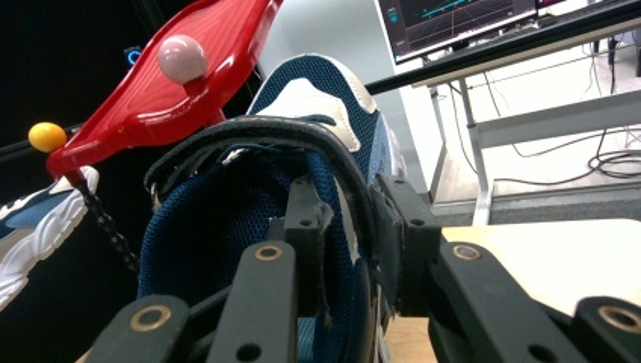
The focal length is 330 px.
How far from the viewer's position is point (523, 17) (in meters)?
1.393

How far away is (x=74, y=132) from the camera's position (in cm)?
111.0

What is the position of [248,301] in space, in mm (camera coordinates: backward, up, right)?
(-57, -21, -12)

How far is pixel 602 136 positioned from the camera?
1.824m

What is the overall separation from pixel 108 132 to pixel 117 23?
4.413ft

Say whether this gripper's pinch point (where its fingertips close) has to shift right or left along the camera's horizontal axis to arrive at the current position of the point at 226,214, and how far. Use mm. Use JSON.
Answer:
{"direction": "left", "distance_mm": 46}

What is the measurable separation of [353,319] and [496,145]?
181.7 cm

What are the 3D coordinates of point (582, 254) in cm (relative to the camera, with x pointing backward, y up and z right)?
(-38.8, -8.8, 31.4)

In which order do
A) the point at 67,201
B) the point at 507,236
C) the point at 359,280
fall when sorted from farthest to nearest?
the point at 507,236
the point at 67,201
the point at 359,280

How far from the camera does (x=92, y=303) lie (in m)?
1.107

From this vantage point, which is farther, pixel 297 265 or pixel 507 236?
pixel 507 236

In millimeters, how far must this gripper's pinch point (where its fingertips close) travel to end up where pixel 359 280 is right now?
29

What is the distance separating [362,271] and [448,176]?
2144mm

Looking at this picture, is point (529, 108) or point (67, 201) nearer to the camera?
point (67, 201)

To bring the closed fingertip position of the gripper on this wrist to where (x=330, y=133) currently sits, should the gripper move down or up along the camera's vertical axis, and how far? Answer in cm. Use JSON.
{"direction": "up", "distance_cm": 2.0}

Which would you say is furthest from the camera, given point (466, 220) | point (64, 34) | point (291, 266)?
point (466, 220)

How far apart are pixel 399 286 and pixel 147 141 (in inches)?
8.48

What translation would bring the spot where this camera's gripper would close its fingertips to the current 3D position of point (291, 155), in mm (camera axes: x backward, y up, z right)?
(-9, 16, -19)

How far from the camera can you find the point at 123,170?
1.278 metres

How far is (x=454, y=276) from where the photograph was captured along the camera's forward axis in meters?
0.064

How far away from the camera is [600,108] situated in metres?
1.383

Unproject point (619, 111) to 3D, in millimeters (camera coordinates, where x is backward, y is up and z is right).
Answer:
(-1355, 288, 1244)

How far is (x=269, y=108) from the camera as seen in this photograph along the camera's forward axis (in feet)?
0.548

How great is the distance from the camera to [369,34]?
5.256 feet

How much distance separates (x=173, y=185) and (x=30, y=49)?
139.5 centimetres

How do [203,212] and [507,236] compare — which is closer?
[203,212]

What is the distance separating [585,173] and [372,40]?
1.245 m
